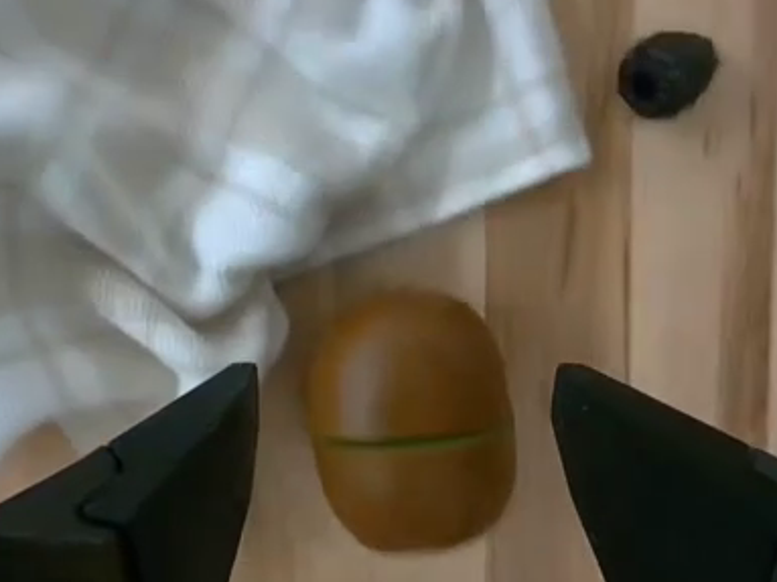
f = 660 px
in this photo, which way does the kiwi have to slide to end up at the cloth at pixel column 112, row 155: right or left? left
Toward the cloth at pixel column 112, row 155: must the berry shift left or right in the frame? left
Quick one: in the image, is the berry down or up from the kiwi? up
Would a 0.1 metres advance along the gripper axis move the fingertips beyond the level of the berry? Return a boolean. True
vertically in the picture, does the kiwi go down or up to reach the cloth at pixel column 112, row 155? up
